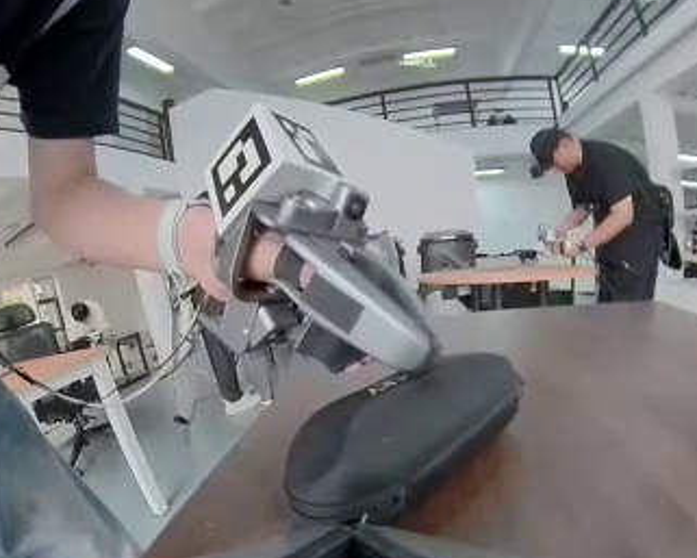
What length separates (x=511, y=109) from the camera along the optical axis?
17.138ft

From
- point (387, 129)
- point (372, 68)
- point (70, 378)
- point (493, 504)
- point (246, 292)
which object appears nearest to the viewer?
point (493, 504)

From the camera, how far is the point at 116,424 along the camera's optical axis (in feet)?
3.373

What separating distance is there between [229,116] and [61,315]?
3.378m

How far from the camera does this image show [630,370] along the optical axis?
245mm

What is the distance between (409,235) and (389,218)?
0.313 m

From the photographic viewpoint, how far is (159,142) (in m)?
4.878

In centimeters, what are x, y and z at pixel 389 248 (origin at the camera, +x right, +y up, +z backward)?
(32.8, 24.8, -268.4)

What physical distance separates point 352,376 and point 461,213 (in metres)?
3.952

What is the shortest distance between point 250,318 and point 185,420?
7.877ft

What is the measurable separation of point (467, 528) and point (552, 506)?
0.046m

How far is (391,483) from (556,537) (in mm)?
82

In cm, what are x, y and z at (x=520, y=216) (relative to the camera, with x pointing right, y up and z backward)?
(314.0, 128.0, -585.9)

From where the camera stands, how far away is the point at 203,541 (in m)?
0.128

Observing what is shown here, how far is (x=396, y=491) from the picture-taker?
0.118m

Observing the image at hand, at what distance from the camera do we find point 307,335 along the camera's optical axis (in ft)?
0.748

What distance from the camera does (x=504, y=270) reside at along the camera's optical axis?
5.712 feet

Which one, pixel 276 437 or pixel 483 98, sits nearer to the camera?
pixel 276 437

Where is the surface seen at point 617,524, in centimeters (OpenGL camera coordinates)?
(12.7, -10.3, -9.6)

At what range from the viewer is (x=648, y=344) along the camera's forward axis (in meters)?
0.301

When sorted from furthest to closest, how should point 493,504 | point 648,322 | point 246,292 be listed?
point 648,322 → point 246,292 → point 493,504

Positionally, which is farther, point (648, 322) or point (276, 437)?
point (648, 322)

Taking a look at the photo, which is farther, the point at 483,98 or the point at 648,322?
the point at 483,98
